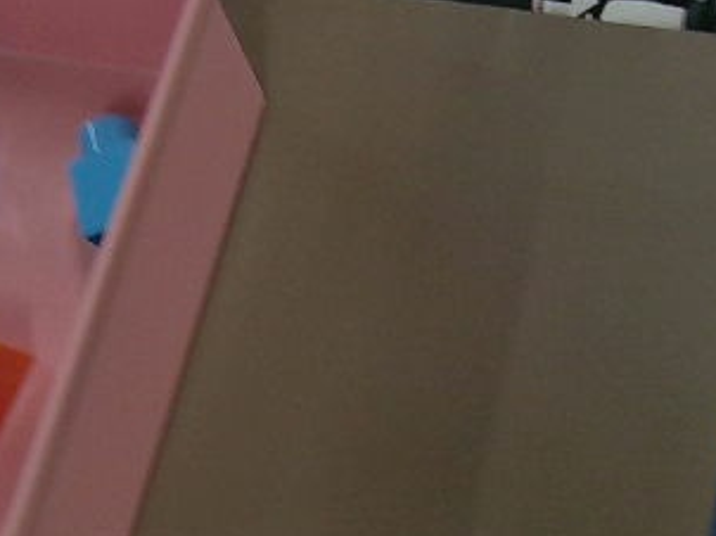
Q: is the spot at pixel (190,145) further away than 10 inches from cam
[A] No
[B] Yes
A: B
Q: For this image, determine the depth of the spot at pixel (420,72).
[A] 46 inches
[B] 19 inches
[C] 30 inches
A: B
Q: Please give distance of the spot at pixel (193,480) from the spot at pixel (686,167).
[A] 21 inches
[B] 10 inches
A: B
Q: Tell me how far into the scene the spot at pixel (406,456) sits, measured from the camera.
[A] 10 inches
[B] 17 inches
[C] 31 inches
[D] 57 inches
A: B
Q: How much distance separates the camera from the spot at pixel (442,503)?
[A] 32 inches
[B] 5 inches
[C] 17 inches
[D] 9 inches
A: C
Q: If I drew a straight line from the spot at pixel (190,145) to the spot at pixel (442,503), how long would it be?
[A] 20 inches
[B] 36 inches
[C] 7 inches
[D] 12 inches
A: C
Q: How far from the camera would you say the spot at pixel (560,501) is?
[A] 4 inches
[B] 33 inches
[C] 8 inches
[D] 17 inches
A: D
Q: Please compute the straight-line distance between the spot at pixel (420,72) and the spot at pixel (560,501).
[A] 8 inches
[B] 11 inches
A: A
